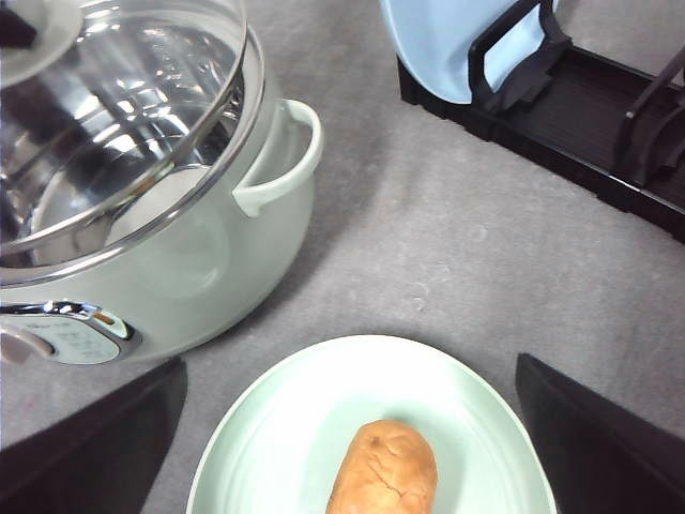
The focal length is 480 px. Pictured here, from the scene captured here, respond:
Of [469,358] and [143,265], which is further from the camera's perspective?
[469,358]

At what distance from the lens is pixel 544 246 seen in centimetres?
35.2

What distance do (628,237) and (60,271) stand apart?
0.356 metres

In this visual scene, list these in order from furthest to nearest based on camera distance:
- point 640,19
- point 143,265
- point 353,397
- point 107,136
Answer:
point 640,19
point 107,136
point 353,397
point 143,265

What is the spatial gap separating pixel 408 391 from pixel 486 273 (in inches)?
4.08

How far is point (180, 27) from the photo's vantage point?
1.171 ft

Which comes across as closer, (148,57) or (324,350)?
(324,350)

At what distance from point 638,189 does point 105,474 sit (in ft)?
1.167

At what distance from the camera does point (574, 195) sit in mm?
368

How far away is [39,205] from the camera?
1.270 feet

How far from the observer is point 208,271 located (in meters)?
0.283

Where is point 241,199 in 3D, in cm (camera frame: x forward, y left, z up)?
(26.9, 6.2, 3.1)

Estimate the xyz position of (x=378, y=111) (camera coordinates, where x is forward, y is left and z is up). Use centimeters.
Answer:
(45.0, -2.5, 13.3)

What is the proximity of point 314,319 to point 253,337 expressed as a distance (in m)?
0.047

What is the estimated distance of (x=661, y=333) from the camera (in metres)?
0.308

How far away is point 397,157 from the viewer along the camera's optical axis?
418 millimetres

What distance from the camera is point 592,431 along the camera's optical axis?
3.50 inches
